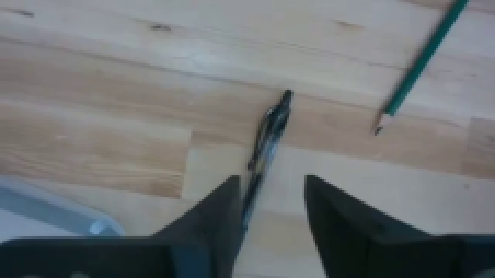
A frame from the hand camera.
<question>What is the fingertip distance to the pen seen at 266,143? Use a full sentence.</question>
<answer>The distance separating the pen seen at 266,143 from the fingertips is 2.2 in.</answer>
